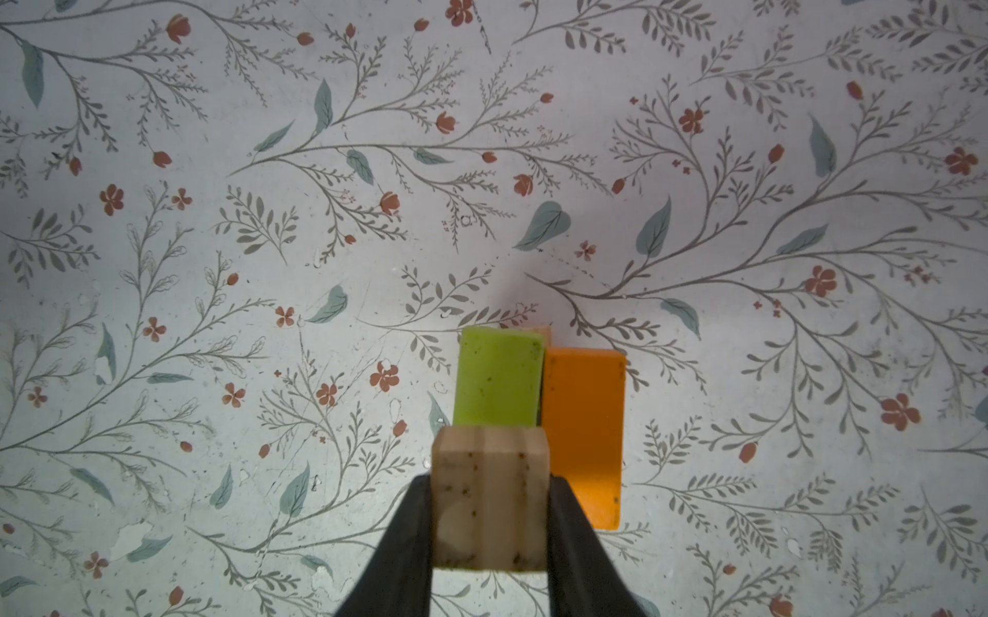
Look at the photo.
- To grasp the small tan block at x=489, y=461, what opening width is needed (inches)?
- 1.1 inches.
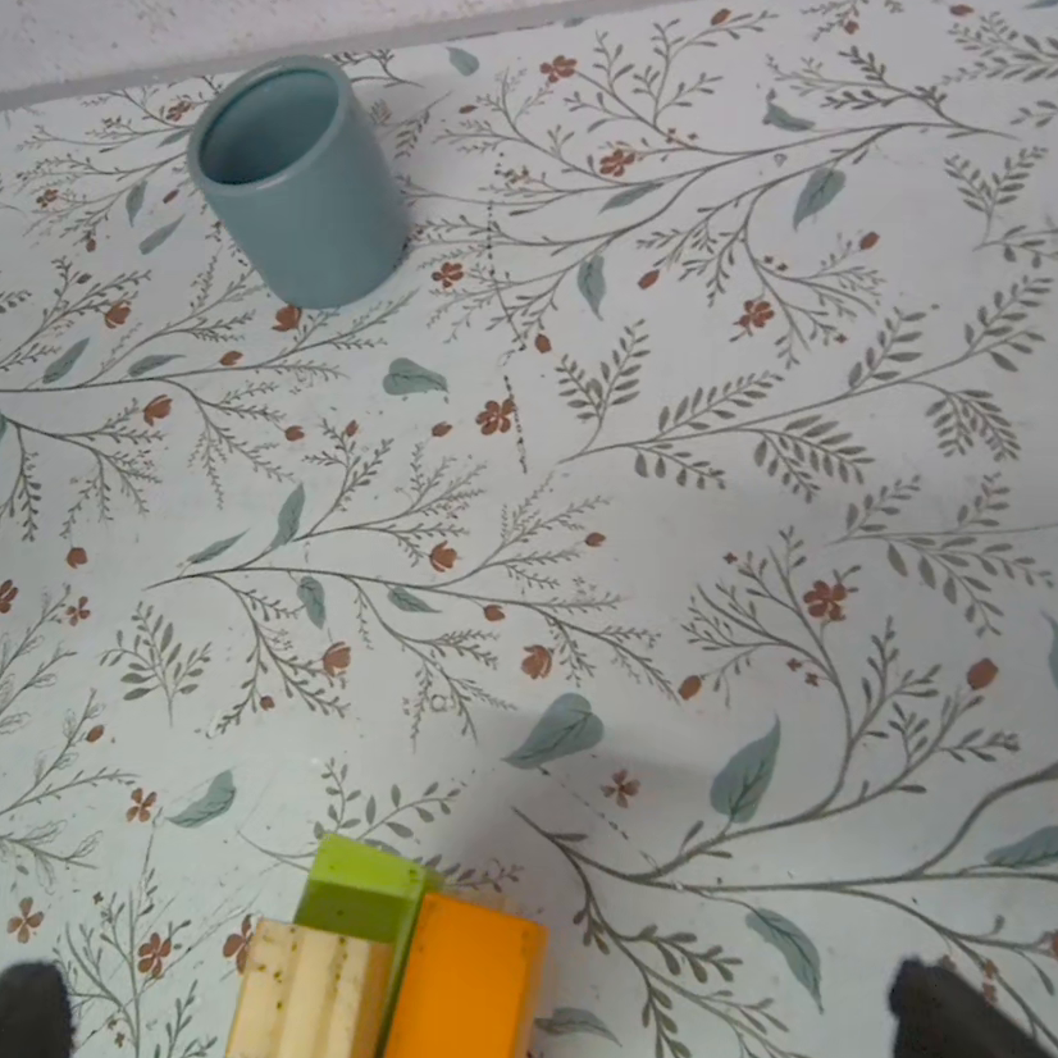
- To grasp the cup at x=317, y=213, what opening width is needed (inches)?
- 2.8 inches.
